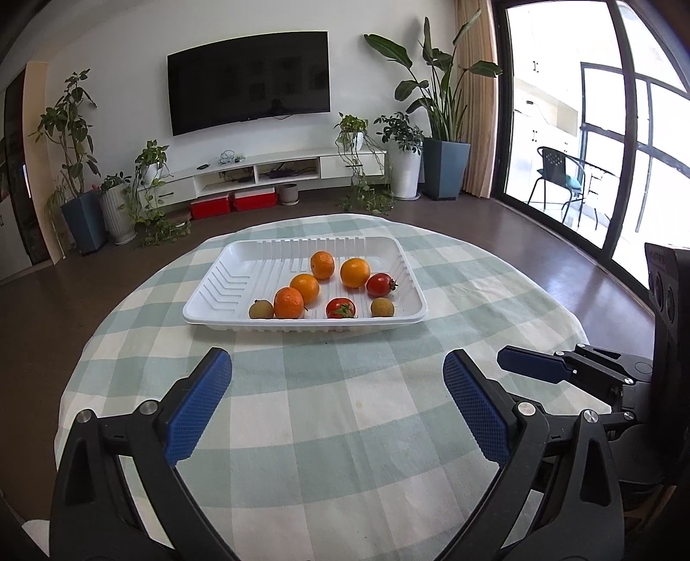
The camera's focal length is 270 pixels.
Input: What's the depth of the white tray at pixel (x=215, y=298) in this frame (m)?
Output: 0.33 metres
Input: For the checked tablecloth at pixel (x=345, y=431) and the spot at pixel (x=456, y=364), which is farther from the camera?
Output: The checked tablecloth at pixel (x=345, y=431)
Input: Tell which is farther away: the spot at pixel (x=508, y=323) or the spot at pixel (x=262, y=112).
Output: The spot at pixel (x=262, y=112)
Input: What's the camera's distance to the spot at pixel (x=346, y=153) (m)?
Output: 1.87 metres
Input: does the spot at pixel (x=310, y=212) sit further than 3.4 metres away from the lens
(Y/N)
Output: N
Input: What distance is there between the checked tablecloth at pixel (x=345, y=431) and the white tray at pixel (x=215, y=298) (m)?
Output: 0.24 metres
